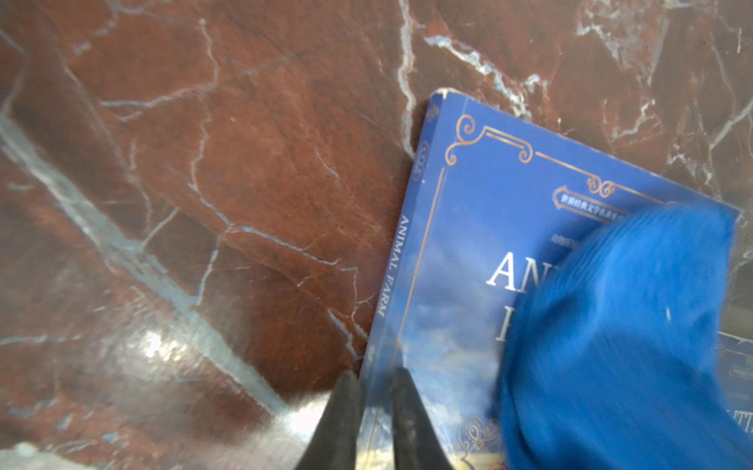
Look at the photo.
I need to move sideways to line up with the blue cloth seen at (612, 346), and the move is ten centimetres right.
